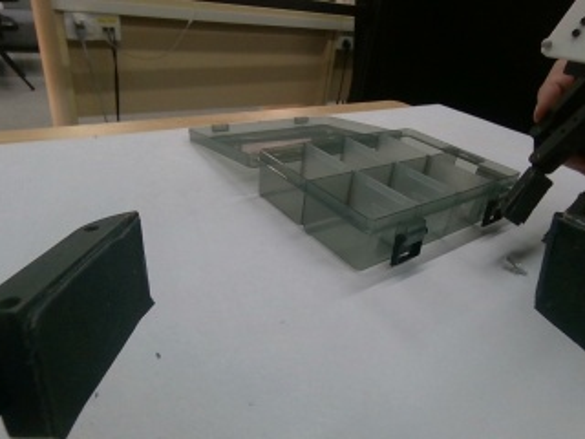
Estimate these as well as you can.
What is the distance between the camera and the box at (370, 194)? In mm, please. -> 303 mm
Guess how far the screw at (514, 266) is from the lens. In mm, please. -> 296 mm
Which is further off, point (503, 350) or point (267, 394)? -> point (503, 350)
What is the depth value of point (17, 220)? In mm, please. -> 275 mm
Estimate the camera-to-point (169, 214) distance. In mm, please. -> 303 mm
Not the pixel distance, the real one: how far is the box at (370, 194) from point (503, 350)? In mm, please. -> 137 mm
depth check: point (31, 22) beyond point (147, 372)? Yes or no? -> yes
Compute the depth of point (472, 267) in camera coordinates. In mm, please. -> 289 mm
